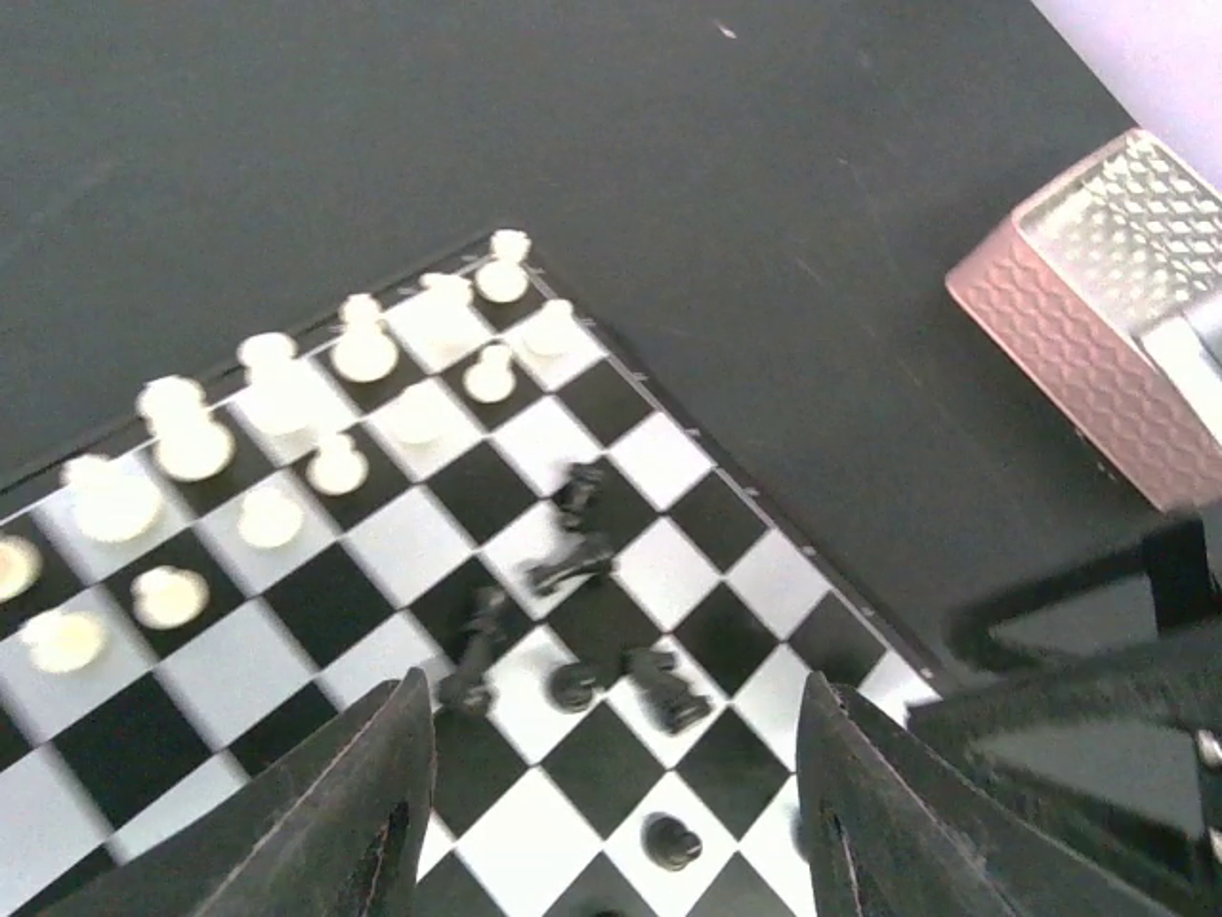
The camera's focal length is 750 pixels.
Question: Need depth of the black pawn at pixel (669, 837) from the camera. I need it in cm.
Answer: 22.5 cm

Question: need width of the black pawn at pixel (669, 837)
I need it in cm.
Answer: 1.8 cm

